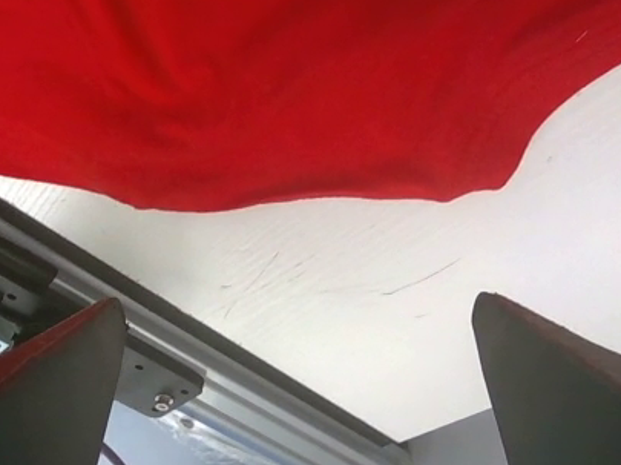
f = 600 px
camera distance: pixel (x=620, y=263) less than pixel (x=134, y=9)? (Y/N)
N
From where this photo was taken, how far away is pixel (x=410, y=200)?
Approx. 32.1 cm
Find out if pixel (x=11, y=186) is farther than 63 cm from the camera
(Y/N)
N
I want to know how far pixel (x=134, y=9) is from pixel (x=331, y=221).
Approx. 15.0 cm
